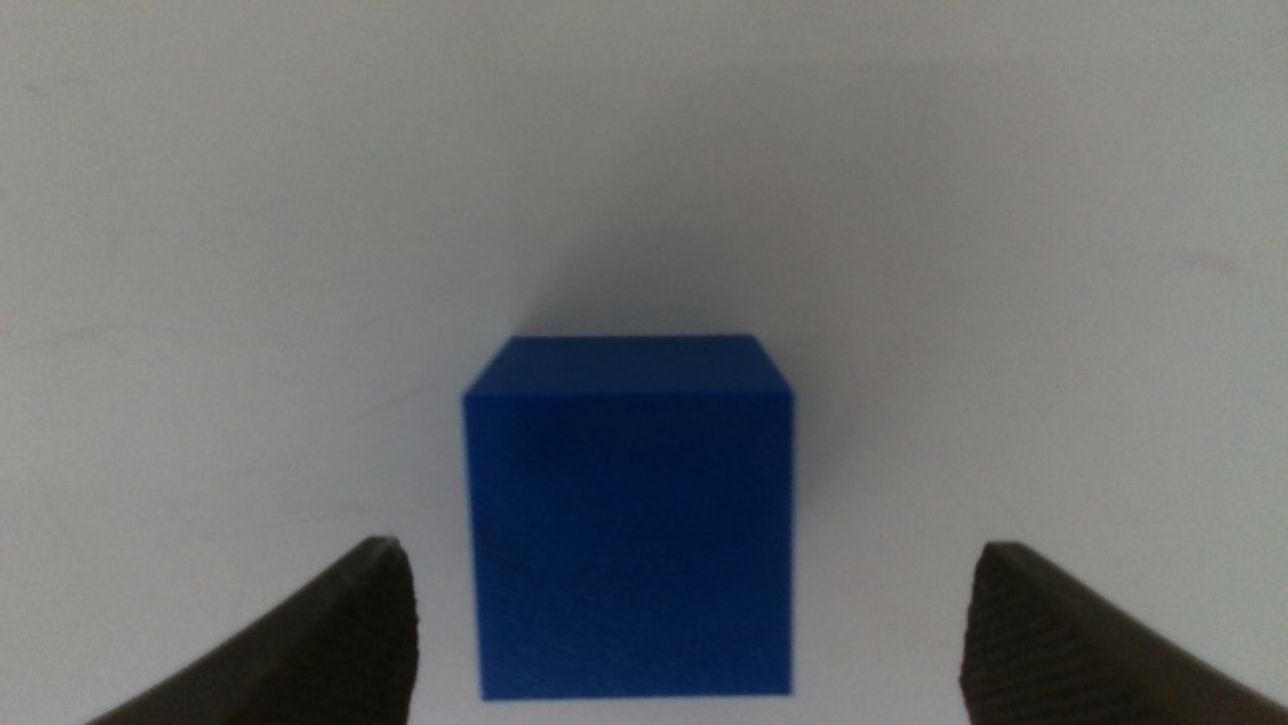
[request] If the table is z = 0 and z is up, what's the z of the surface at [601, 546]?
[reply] It's 5.0 cm up.
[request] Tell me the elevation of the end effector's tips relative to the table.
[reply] The tips are 7.3 cm up.
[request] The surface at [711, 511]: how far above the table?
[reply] It's 5.0 cm up.
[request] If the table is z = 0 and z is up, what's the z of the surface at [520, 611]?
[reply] It's 4.9 cm up.
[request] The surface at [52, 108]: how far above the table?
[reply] It's 0.0 cm up.
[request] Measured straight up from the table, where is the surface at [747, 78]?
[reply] Its height is 0.0 cm.
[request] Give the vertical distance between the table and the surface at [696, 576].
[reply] It's 5.0 cm up.
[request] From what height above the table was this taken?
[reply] The camera is at 18.3 cm.
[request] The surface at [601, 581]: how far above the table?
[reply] It's 4.9 cm up.
